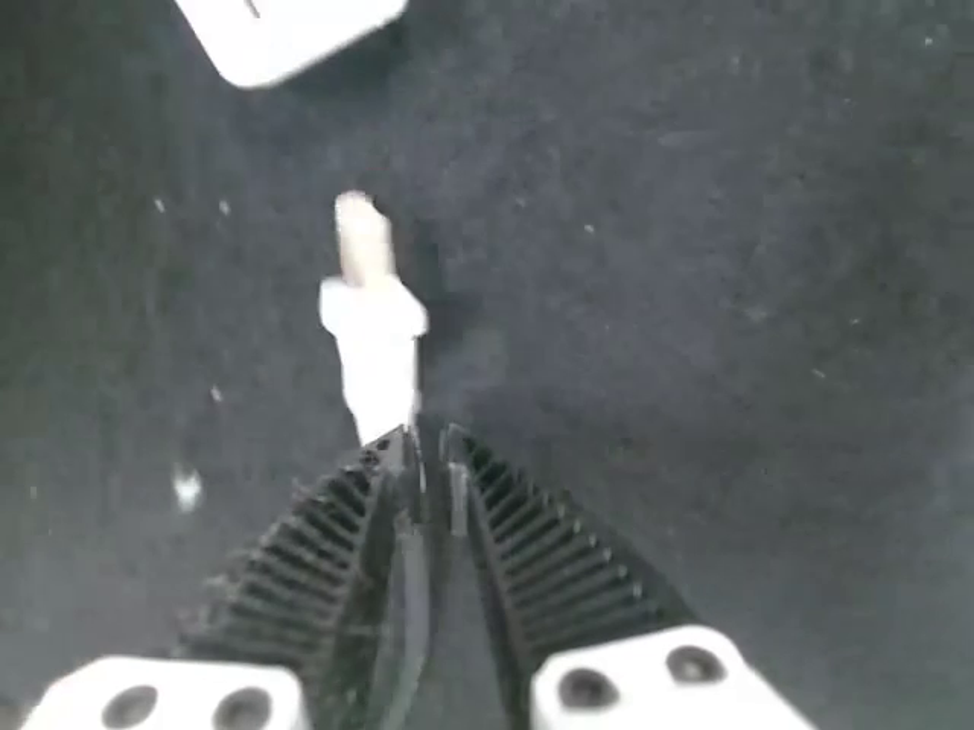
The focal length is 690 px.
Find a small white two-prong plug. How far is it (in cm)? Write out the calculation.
Location: (373, 311)
Edges: (324, 327), (417, 299)
Apparent size = √((417 - 324)² + (327 - 299)²) = 97 px
Actual size ≈ 1.9 cm
Depth = focal length · actual size / apparent size = 690 · 1.9 / 97 = 13.5 cm
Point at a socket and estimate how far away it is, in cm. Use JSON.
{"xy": [289, 29], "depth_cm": 9.5}
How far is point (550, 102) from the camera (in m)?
0.120
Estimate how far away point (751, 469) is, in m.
0.151
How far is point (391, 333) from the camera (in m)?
0.128
